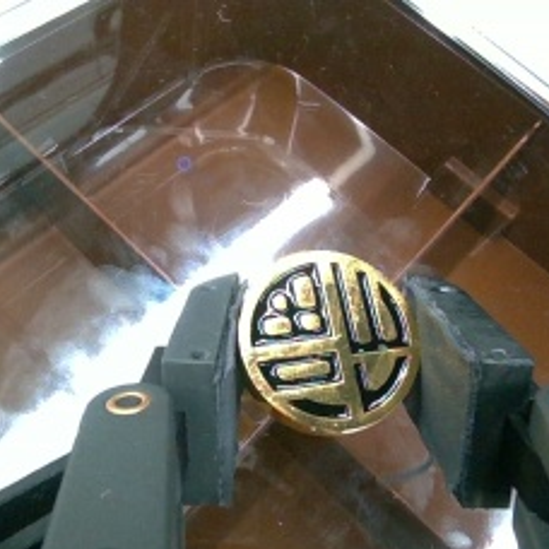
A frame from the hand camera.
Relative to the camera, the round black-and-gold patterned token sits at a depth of 9.3 cm.
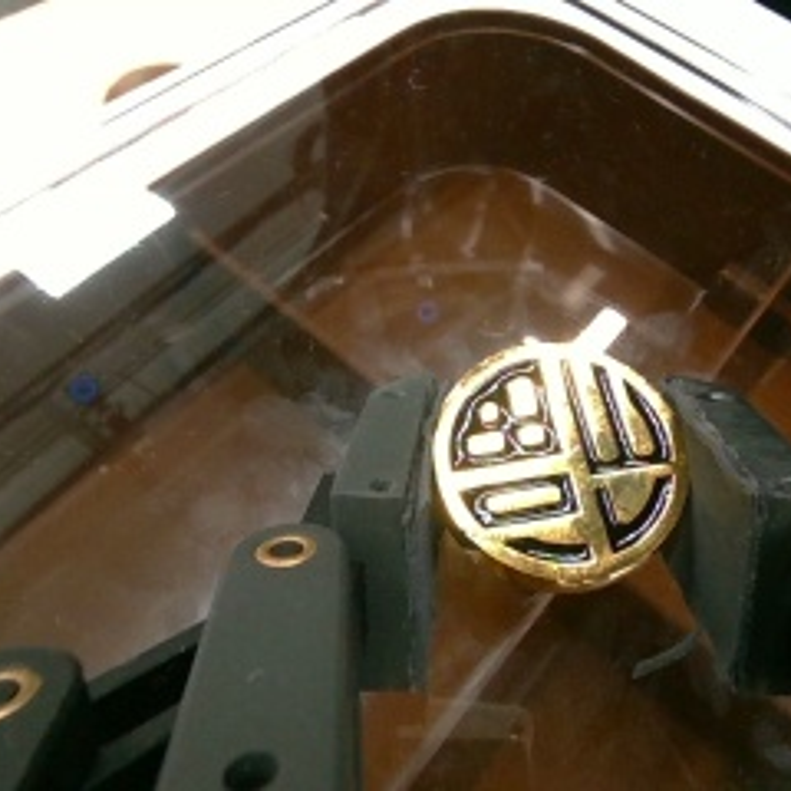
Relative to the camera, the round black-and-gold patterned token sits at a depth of 9.3 cm.
